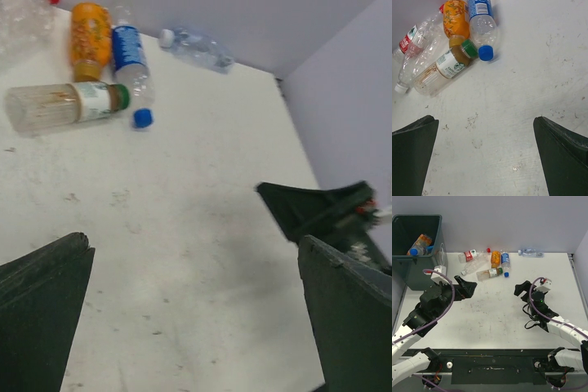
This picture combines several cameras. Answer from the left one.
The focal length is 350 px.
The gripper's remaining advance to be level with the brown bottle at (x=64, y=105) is 30.3 centimetres.
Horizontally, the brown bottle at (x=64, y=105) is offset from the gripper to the left.
